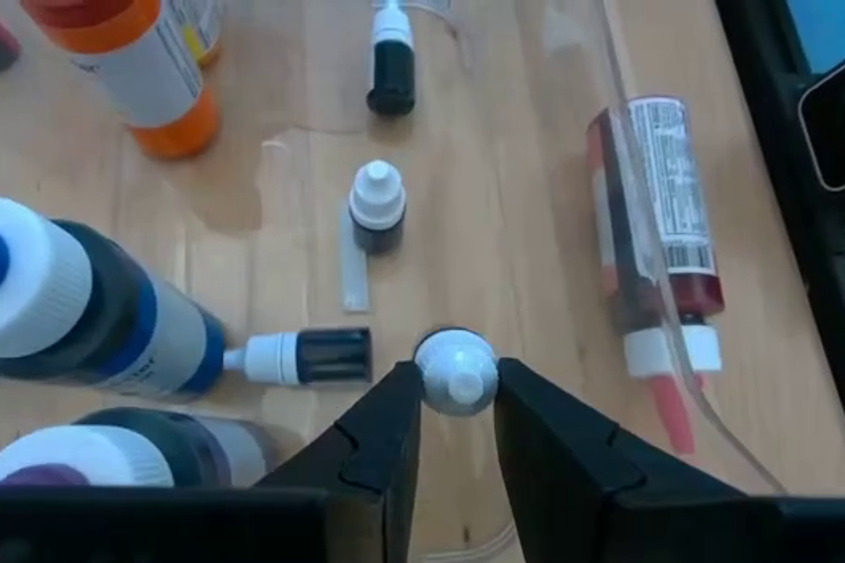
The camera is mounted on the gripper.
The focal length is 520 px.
Suppose the wrist-camera picture is spun 180 degrees. Of the round white cap at <118, 460> or the small bottle at <377, 200>, which ends up closer to the image's bottom?
=> the small bottle
Suppose the camera were aimed squarely at the small bottle at <377, 200>. Which way, left or right, should it pan to center the round white cap at <118, 460>?
=> left
If this photo were flipped upside down, would the small bottle at <377, 200> appear above the round white cap at <118, 460>?
=> no
Which direction, as seen by the camera, would carry the round white cap at <118, 460> away from the small bottle at <377, 200> rather than toward it: left or right?
=> left
If the camera's far clipping plane were pulled steadily inward, which of the small bottle at <377, 200> or the round white cap at <118, 460> would get clipped first?
=> the small bottle
